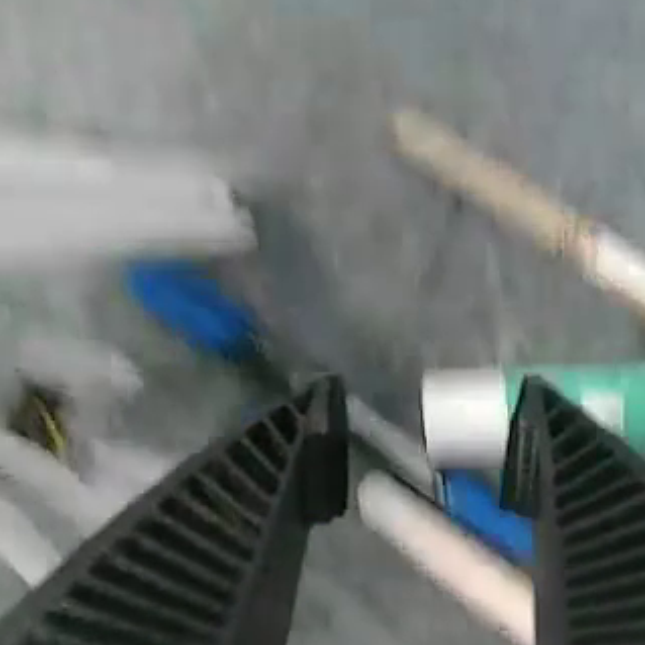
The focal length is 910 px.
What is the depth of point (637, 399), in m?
0.229
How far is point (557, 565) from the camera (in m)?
0.094
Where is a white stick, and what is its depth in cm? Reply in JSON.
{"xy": [443, 557], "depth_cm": 23.5}
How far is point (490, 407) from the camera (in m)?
0.235
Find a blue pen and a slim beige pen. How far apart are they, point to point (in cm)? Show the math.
Blue pen: pixel (191, 306), depth ≈ 27.0 cm
Slim beige pen: pixel (585, 249), depth ≈ 26.6 cm
Offset in the image plane ≈ 11.7 cm
Depth offset = 27.0 − 26.6 = 0.4 cm
Distance = √(offset in the image plane² + depth offset²) = √(11.7² + 0.4²) = 11.7 cm
